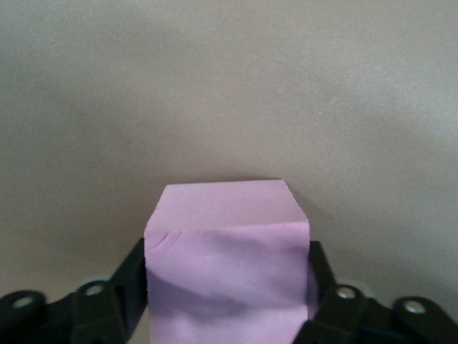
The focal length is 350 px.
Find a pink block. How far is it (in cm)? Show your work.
Pixel: (226, 243)
Endpoints: (147, 263), (307, 263)
Span in the image = 307 − 147 = 160 px
Actual span ≈ 6.2 cm
Distance = focal length × actual span ÷ span in the image = 350 × 6.2 ÷ 160 = 13.6 cm
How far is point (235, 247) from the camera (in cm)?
13.5
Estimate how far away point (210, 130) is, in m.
0.182
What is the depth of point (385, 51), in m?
0.184
